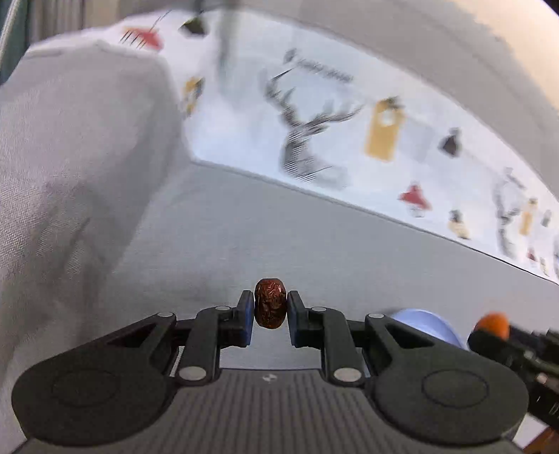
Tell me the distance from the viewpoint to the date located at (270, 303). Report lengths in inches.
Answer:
Its depth is about 5.6 inches.
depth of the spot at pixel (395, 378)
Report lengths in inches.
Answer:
The camera is 2.2 inches from the spot at pixel (395, 378).
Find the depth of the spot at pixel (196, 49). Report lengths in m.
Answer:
The spot at pixel (196, 49) sits about 0.318 meters away.
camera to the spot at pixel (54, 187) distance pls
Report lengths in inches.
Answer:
That's 4.8 inches.
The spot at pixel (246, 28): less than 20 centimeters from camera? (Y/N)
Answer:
N
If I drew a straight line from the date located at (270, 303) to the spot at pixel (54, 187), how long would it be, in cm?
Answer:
Straight line: 15.6 centimeters.
